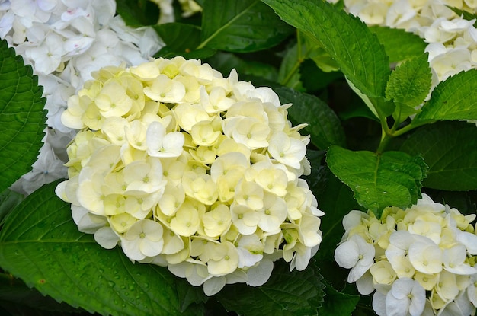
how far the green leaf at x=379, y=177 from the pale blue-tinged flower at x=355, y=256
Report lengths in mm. I get 57 millimetres.
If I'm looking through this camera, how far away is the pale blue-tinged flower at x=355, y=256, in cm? Roughly 56.4 centimetres from the viewpoint.
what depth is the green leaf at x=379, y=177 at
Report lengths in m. That's 0.587 metres.
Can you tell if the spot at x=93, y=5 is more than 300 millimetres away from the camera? yes
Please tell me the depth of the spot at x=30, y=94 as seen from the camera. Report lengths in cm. Close to 56.3 centimetres.
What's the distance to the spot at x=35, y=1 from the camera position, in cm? Maybe 63.6 centimetres.
